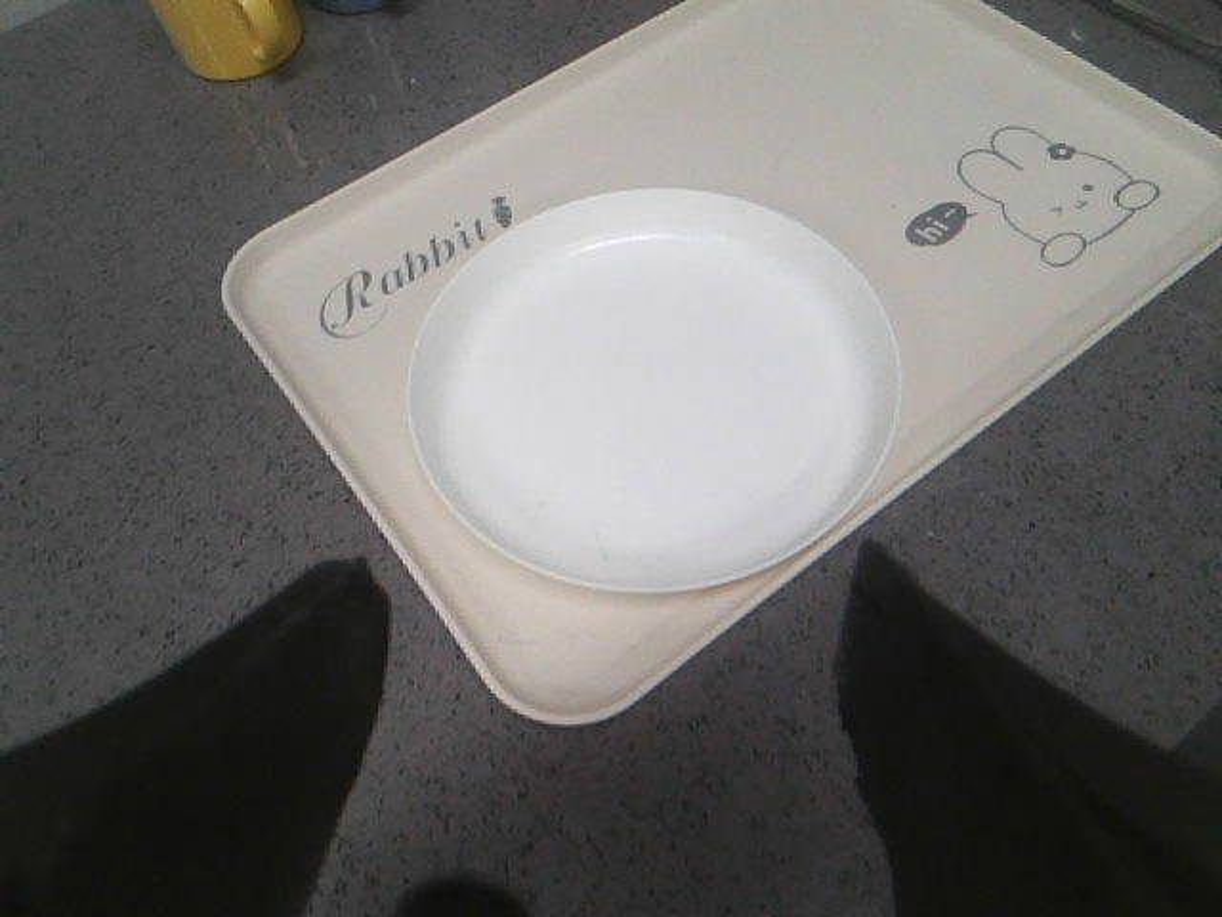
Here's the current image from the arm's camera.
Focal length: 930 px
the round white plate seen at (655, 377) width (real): 18.1 centimeters
